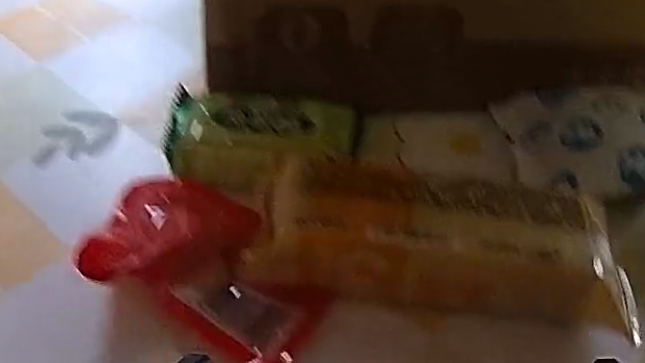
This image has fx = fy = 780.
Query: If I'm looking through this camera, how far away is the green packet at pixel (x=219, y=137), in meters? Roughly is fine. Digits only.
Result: 0.27
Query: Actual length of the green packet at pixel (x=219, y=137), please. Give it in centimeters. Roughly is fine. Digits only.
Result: 7
